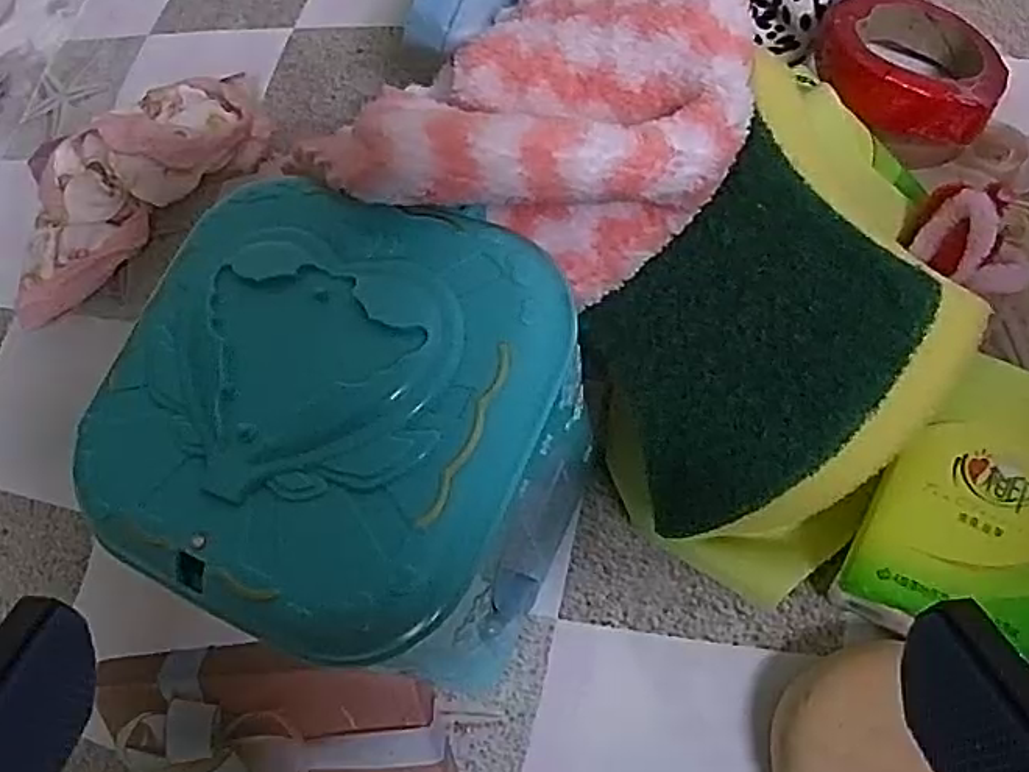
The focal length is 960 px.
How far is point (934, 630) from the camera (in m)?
0.097
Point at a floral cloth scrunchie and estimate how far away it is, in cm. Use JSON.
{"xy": [131, 183], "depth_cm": 27.4}
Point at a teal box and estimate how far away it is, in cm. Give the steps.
Position in the image: (326, 417)
Endpoints: (249, 637), (443, 211)
Span in the image = sqrt((443 - 249)^2 + (637 - 211)^2) = 468 px
Physical span ≈ 7.9 cm
Distance from the camera = focal length * physical span / span in the image = 960 * 7.9 / 468 = 16.2 cm
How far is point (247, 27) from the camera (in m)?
0.336
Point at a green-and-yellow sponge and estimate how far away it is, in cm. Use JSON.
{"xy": [755, 354], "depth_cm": 17.9}
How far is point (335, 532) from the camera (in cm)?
14.4
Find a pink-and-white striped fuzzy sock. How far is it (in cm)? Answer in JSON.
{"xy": [599, 50], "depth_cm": 18.8}
